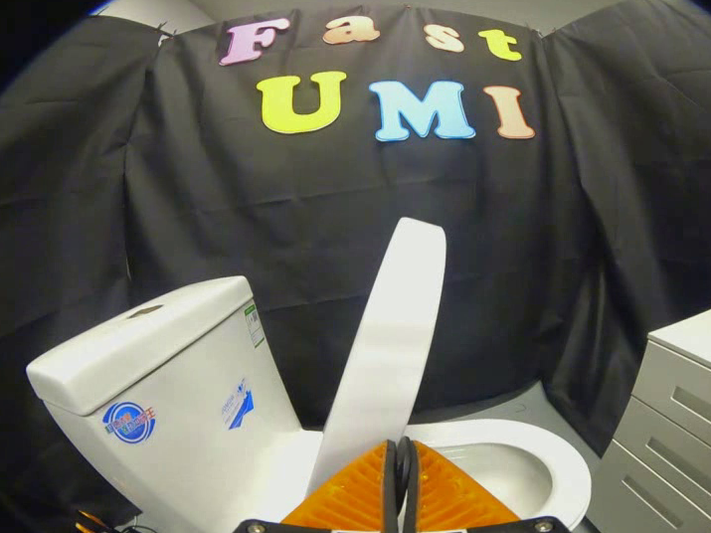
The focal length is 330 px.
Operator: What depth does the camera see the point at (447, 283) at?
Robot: 1.049 m.
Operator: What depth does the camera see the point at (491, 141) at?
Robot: 1.080 m.
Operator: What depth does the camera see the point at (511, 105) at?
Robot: 1.080 m.
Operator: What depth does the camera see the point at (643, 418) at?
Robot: 0.314 m.
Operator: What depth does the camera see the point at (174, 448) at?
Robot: 0.227 m.
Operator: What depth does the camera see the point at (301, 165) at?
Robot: 1.042 m.
